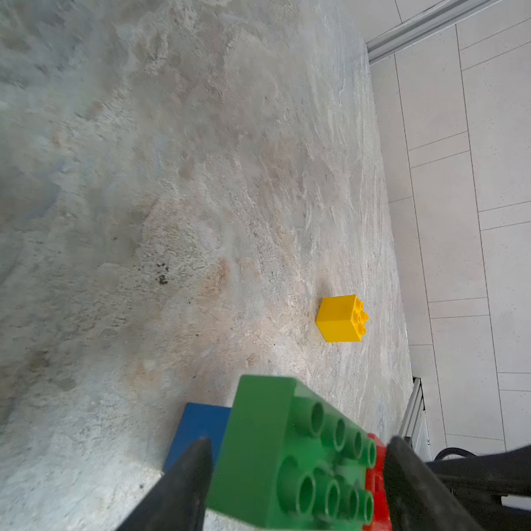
<question>Is the gap between the fingertips and the blue brick at pixel column 203, row 423 smaller than 1.1 inches?
a: Yes
b: No</question>
<answer>b</answer>
